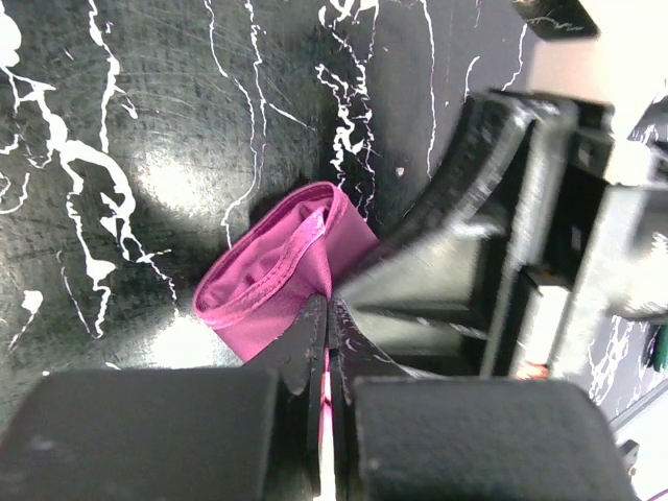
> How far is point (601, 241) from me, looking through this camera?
roughly 11.3 cm
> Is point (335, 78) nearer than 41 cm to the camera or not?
yep
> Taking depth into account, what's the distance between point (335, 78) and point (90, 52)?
roughly 8.8 cm
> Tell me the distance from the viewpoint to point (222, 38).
roughly 14.0 cm
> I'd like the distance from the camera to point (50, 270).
roughly 12.9 cm
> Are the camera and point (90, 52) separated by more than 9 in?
nope
